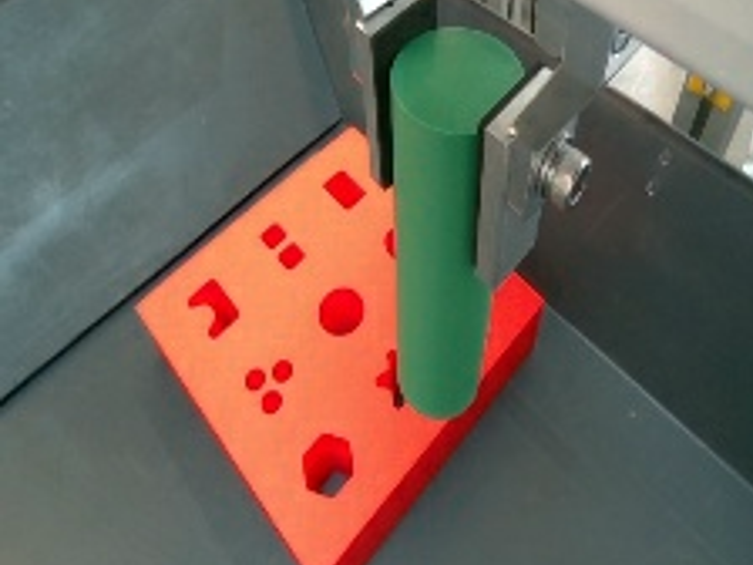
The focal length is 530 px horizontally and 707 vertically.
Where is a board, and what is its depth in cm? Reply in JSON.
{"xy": [321, 388], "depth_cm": 37.4}
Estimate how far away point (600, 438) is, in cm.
40.9
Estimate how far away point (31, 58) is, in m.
0.44
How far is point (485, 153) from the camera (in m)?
0.11
